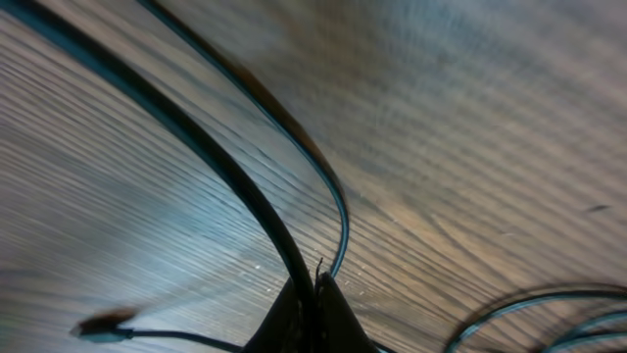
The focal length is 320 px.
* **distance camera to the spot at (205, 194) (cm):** 16
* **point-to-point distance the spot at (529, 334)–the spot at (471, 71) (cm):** 19
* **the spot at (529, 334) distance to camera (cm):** 21
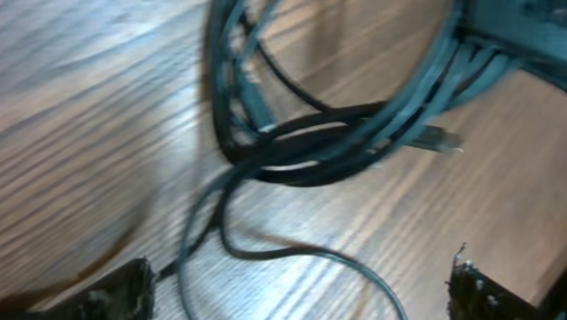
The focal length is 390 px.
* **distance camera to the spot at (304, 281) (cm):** 24
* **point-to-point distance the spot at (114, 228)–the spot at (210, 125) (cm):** 7
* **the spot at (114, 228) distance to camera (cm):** 20
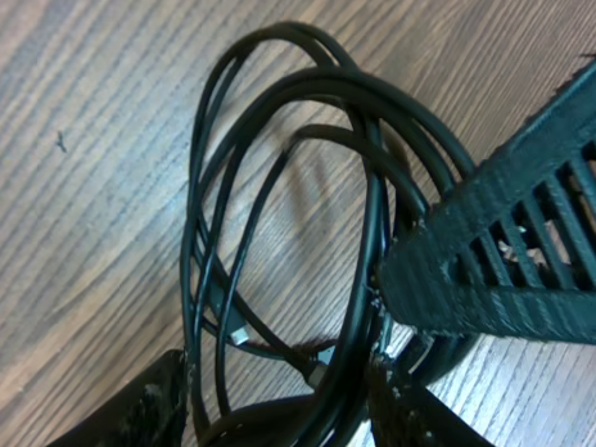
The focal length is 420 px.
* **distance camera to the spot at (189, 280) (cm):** 21
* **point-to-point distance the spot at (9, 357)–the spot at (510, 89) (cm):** 31
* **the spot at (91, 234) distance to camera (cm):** 20
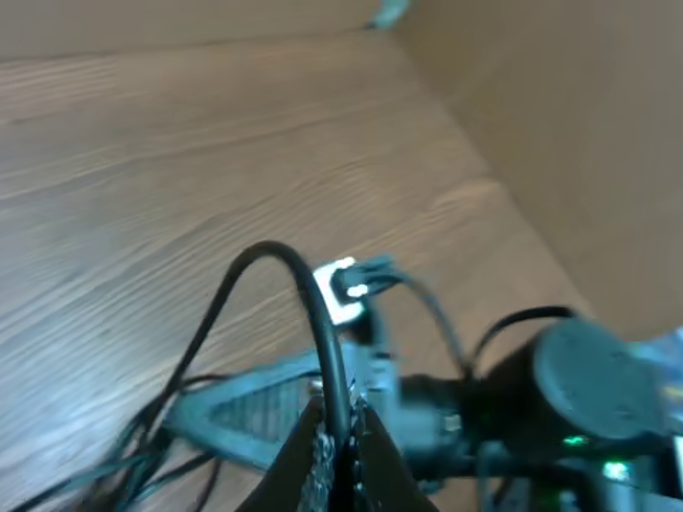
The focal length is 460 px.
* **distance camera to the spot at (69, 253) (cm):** 45
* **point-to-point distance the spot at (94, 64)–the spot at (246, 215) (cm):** 26
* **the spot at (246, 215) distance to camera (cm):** 59
